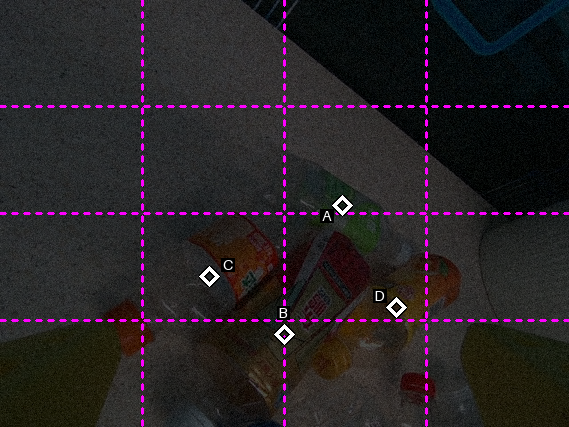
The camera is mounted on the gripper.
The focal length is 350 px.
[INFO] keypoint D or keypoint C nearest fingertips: keypoint C
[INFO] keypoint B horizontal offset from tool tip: 0.3 cm left
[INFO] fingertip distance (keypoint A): 22.5 cm
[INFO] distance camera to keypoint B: 21.7 cm
